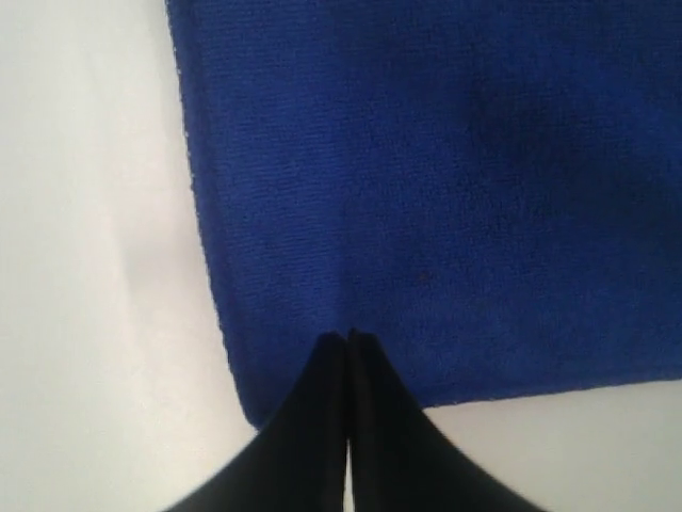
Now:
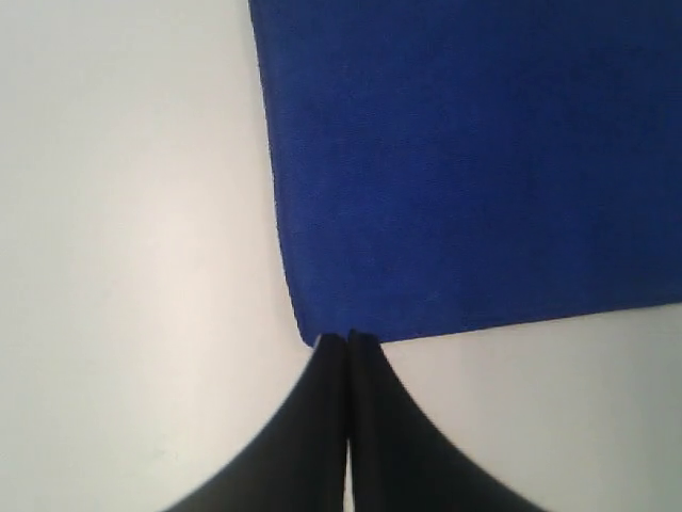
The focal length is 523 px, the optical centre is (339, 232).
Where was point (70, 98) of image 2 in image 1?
out of view
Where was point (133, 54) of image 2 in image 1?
out of view
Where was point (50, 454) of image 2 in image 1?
out of view
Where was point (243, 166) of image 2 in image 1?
[128, 107]
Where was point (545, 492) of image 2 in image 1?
out of view
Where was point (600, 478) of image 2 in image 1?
out of view
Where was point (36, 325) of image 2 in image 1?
out of view
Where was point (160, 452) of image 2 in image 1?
out of view
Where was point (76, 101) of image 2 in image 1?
out of view
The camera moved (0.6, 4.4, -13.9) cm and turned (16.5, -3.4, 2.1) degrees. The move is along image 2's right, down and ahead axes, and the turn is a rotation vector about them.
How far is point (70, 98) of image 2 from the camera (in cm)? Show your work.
Match in image 1: out of view, so can't triangulate
Estimated depth: about 28.0 cm
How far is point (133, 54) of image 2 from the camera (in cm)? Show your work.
Match in image 1: out of view, so can't triangulate
Estimated depth: about 27.9 cm
